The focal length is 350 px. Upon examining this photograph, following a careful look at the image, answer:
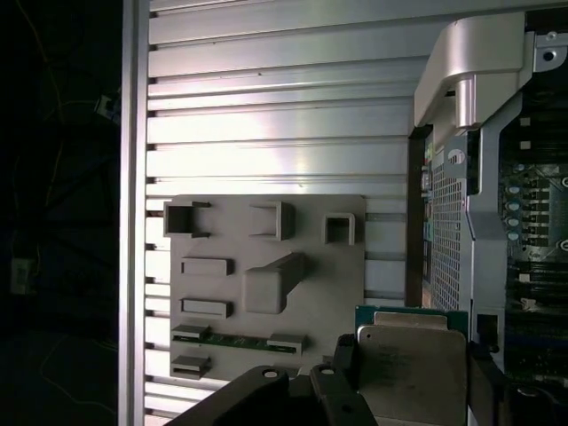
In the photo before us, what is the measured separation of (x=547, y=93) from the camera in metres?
0.27

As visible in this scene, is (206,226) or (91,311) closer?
(206,226)

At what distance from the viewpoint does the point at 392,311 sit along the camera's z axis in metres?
0.16

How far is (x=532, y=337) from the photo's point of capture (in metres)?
0.30

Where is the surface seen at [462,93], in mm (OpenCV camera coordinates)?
(100, -70, 193)

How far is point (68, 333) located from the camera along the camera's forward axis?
1.37 meters

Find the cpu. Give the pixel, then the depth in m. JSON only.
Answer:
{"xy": [410, 369], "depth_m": 0.138}

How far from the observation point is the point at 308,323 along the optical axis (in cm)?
36.7

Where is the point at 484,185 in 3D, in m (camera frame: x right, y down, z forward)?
(0.114, -0.020, 0.197)

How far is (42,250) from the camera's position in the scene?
1.40 metres

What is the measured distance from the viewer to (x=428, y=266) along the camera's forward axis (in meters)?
0.30

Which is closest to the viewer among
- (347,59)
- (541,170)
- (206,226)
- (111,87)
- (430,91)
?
(430,91)

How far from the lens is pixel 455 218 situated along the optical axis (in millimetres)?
219

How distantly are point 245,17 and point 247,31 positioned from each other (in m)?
0.02

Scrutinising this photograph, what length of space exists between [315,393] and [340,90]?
322 mm

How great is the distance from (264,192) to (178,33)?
214 millimetres

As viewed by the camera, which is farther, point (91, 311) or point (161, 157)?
point (91, 311)

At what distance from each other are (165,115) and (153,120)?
0.01m
